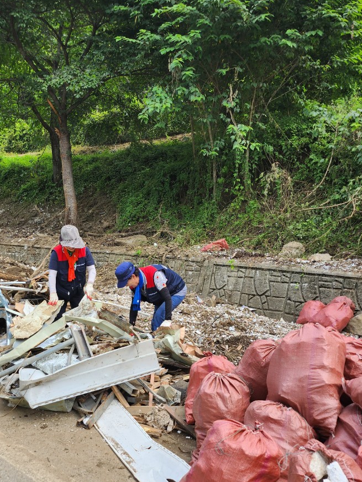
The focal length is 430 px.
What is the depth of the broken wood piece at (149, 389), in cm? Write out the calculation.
Edges: (137, 378), (165, 403)
Actual size ≈ 31.9 cm
Size in pixels = √((165 − 137)² + (403 − 378)²) = 38 px
Distance = focal length × actual size ÷ size in pixels = 430 × 31.9 ÷ 38 = 361.0 cm
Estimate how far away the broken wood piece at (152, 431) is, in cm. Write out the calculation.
Edges: (140, 425), (162, 432)
Actual size ≈ 17.8 cm
Size in pixels = √((162 − 140)² + (432 − 425)²) = 23 px
Distance = focal length × actual size ÷ size in pixels = 430 × 17.8 ÷ 23 = 332.8 cm
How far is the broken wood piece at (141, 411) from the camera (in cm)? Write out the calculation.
Edges: (126, 408), (156, 406)
Actual size ≈ 24.6 cm
Size in pixels = √((156 − 126)² + (408 − 406)²) = 30 px
Distance = focal length × actual size ÷ size in pixels = 430 × 24.6 ÷ 30 = 352.6 cm
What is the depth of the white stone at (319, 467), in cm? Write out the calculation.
Edges: (318, 451), (318, 481)
Actual size ≈ 13.0 cm
Size in pixels = 481 − 451 = 30 px
Distance = focal length × actual size ÷ size in pixels = 430 × 13.0 ÷ 30 = 186.3 cm
